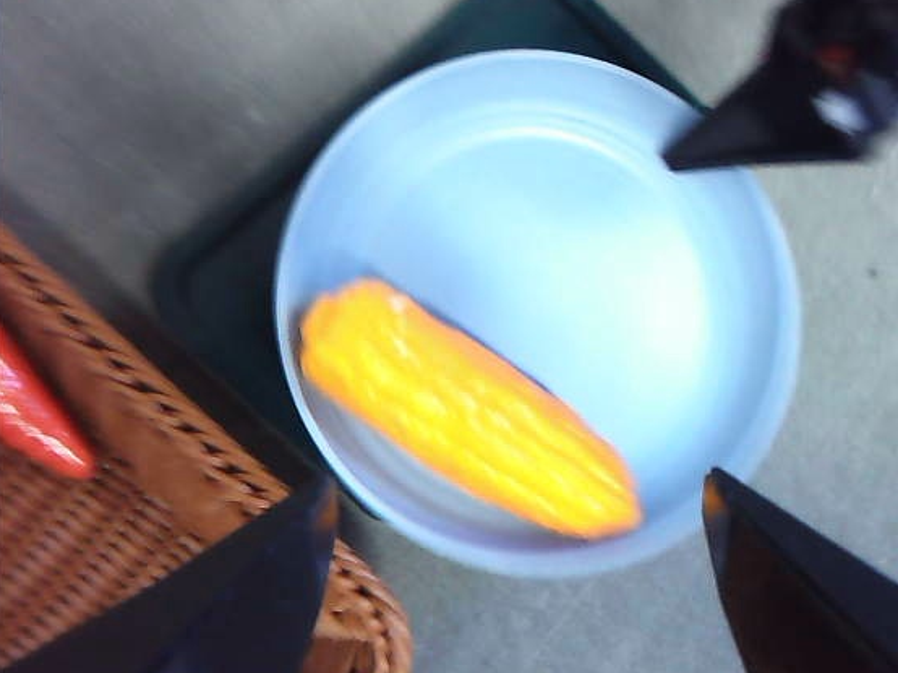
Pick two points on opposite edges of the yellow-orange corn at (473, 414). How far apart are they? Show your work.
Actual size ≈ 5.2 cm
Endpoints: (435, 472), (508, 362)
Size in pixels = sqrt((508 - 435)^2 + (472 - 362)^2) = 132 px
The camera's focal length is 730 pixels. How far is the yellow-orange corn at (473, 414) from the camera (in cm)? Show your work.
Depth = focal length * actual size / size in pixels = 730 * 5.2 / 132 = 28.8 cm
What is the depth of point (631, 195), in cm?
34.6
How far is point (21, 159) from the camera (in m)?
0.33
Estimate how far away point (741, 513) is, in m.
0.10
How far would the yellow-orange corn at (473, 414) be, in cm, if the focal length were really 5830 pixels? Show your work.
Depth = focal length * actual size / size in pixels = 5830 * 5.2 / 132 = 229.7 cm
